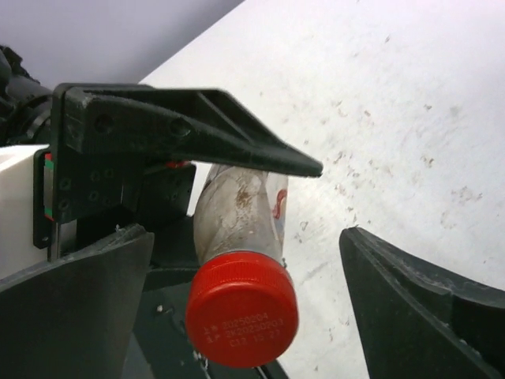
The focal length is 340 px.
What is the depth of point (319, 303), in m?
0.477
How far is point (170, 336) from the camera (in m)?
0.511
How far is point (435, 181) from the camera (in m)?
0.495
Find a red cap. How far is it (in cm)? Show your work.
Location: (241, 320)
Edge pixels: (186, 309), (297, 309)
Size in the image = 297 - 186 = 111 px
Physical size ≈ 3.7 cm
Depth = focal length × physical size / size in the image = 340 × 3.7 / 111 = 11.3 cm
